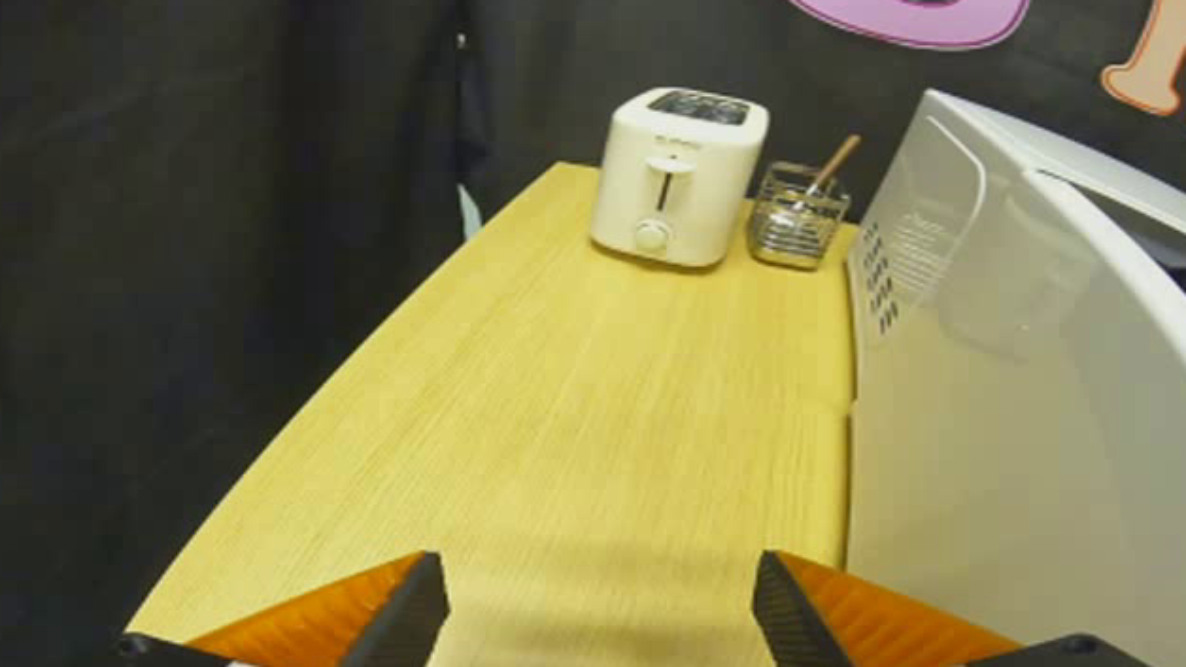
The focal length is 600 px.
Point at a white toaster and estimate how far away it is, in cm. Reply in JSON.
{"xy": [686, 136], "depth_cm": 43.6}
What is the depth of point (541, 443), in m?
0.350
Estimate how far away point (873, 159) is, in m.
0.594
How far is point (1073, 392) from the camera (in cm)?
16.0
